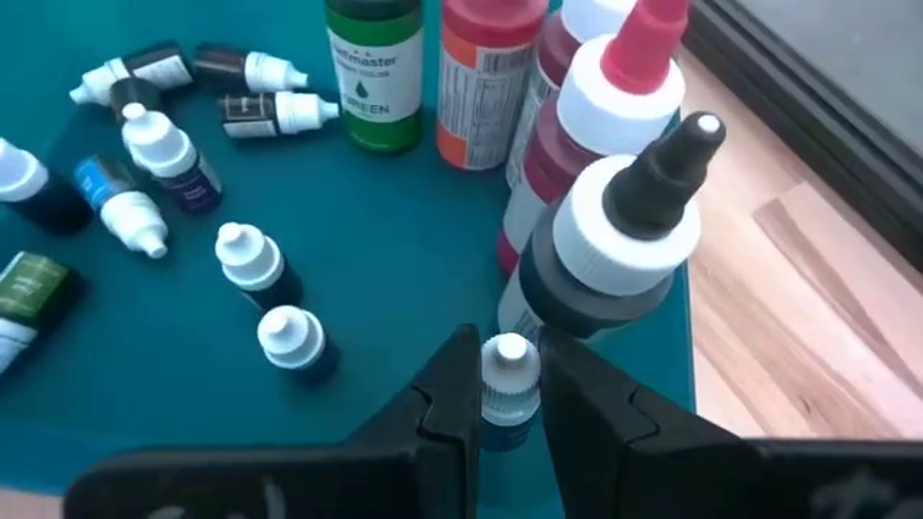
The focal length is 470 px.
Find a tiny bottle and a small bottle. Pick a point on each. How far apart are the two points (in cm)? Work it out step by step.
Tiny bottle: pixel (257, 271), depth ≈ 14.5 cm
Small bottle: pixel (159, 143), depth ≈ 15.7 cm
Offset in the image plane ≈ 5.8 cm
Depth offset = 15.7 - 14.5 = 1.2 cm
Total distance = √(offset in the image plane² + depth offset²) = √(5.8² + 1.2²) = 5.9 cm
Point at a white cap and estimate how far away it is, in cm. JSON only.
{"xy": [511, 362], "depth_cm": 9.6}
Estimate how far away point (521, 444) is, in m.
0.162
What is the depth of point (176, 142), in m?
0.161
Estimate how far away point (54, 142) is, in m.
0.198
